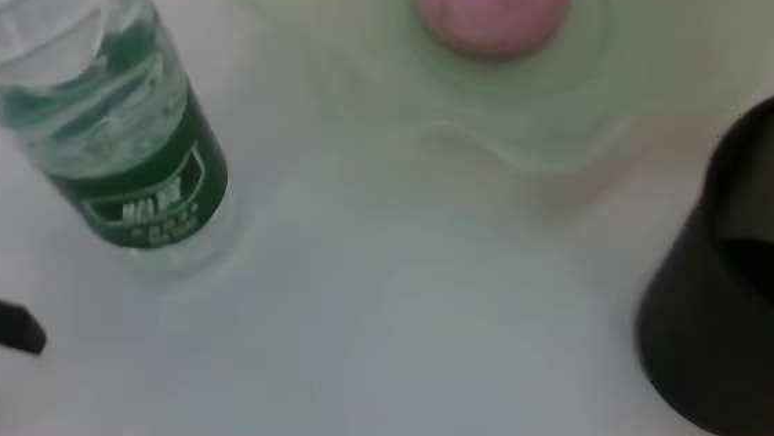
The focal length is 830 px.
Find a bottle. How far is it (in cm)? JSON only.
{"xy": [112, 108], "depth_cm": 25.0}
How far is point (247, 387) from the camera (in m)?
0.324
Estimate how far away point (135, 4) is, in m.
0.245
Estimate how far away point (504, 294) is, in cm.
33.3
